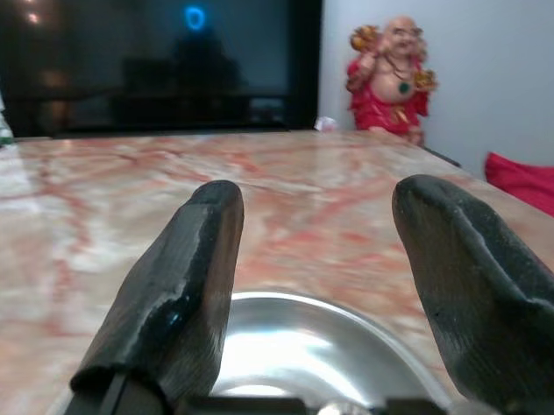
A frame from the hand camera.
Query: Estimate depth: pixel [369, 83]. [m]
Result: 1.208 metres
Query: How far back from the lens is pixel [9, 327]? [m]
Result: 0.254 metres
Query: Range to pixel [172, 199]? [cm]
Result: 46.9 centimetres
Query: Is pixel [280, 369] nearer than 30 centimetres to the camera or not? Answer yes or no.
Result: yes
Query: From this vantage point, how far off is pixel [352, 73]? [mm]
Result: 1210 millimetres
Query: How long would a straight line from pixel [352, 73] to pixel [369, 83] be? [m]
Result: 0.068 metres
